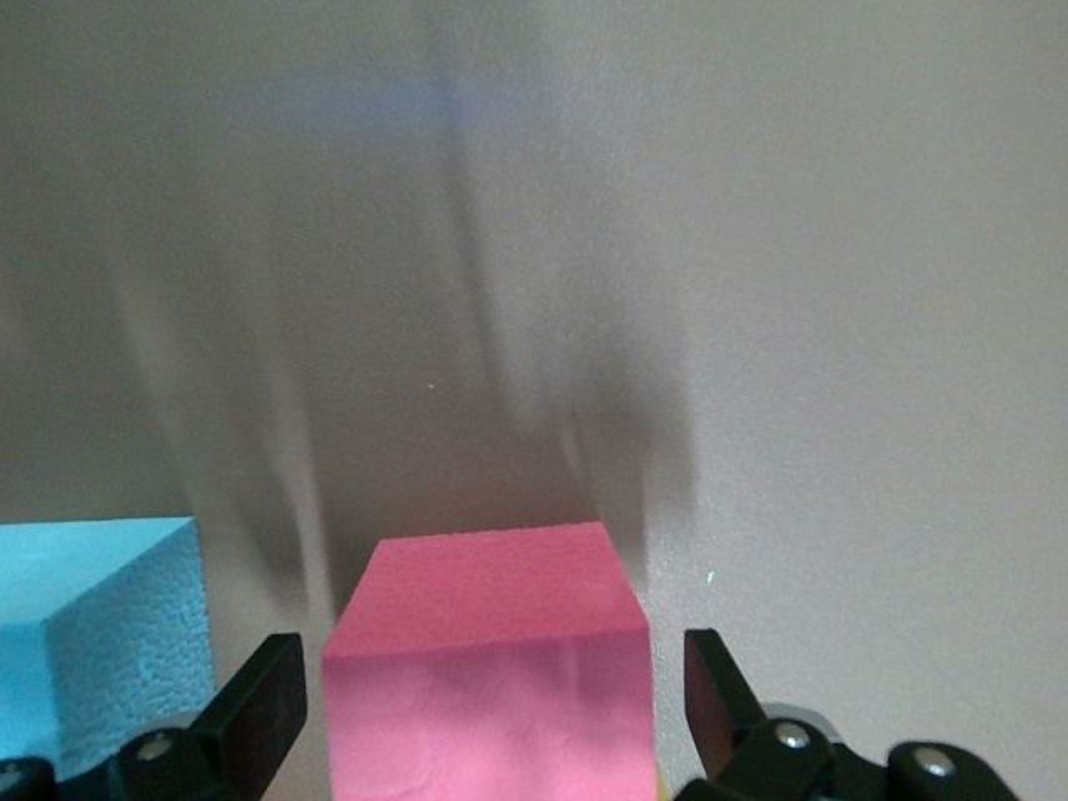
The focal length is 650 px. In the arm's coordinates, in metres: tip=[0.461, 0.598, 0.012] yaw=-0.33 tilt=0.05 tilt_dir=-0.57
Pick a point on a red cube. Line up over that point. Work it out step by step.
Red cube: at (488, 659)
Going straight down, the gripper lands at: (495, 638)
Gap right in the image ≈ -0.001 m
Gap up in the image ≈ 0.021 m (measured in the arm's xy plane; from this camera angle, the point appears below the landing spot)
Image right, in the arm's axes = (cos(yaw), sin(yaw)) = (cos(-0.33), sin(-0.33)) = (0.946, -0.324)
Image up, in the arm's axes = (-sin(yaw), cos(yaw)) = (0.324, 0.946)
Move = gap right · image right + gap up · image up = -0.001 · (0.946, -0.324) + 0.021 · (0.324, 0.946) = (0.006, 0.020) m
New position = tip + move = (0.461, 0.598) + (0.006, 0.020) = (0.467, 0.618) m
Distance to move = √(0.006² + 0.020²) = 0.021 m
Lined up already (within 0.02 m)? 0.021 ≥ 0.02, so no
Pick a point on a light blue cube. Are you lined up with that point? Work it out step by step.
Light blue cube: at (99, 643)
Going straight down, the gripper lands at: (495, 638)
Gap right in the image ≈ -0.078 m
Gap up in the image ≈ 0.018 m
Image right, in the arm's axes = (cos(yaw), sin(yaw)) = (cos(-0.33), sin(-0.33)) = (0.946, -0.324)
Image up, in the arm's axes = (-sin(yaw), cos(yaw)) = (0.324, 0.946)
Move = gap right · image right + gap up · image up = -0.078 · (0.946, -0.324) + 0.018 · (0.324, 0.946) = (-0.068, 0.042) m
New position = tip + move = (0.461, 0.598) + (-0.068, 0.042) = (0.393, 0.640) m
Distance to move = √((-0.068)² + 0.042²) = 0.080 m
Lined up (within 0.02 m)? 0.080 ≥ 0.02, so no
